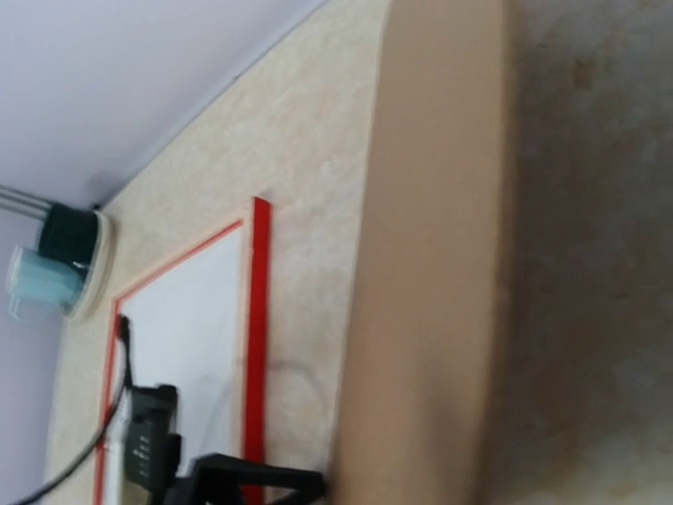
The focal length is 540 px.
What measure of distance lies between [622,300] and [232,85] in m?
0.541

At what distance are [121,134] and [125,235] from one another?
0.154 meters

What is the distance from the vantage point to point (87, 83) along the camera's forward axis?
671 mm

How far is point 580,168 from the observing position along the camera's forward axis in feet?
0.887

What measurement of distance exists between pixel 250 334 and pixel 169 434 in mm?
167

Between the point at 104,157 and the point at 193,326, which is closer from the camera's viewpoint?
the point at 193,326

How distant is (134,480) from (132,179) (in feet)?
2.260

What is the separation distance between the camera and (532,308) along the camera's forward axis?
0.888 ft

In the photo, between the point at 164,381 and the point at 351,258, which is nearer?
the point at 351,258

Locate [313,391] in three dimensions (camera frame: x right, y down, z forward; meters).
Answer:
(-0.016, 0.099, 0.379)

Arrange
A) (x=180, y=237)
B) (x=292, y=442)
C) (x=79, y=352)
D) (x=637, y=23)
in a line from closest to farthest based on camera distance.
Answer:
1. (x=637, y=23)
2. (x=292, y=442)
3. (x=180, y=237)
4. (x=79, y=352)

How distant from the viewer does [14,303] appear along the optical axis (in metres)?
0.907

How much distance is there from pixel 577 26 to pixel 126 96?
0.600 meters

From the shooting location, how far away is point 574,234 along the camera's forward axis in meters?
0.264

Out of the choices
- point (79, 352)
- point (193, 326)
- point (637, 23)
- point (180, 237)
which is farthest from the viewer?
point (79, 352)

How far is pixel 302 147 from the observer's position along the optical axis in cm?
47.6

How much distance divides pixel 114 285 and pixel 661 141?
72.1cm

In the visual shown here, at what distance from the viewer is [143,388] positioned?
0.918 ft

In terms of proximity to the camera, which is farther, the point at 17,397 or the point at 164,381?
the point at 17,397

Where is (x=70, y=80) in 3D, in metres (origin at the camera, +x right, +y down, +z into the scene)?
(-0.359, -0.232, 0.665)

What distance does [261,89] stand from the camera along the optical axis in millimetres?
571

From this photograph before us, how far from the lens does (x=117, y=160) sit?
0.843 m

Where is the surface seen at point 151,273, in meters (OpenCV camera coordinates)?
(-0.220, 0.025, 0.623)
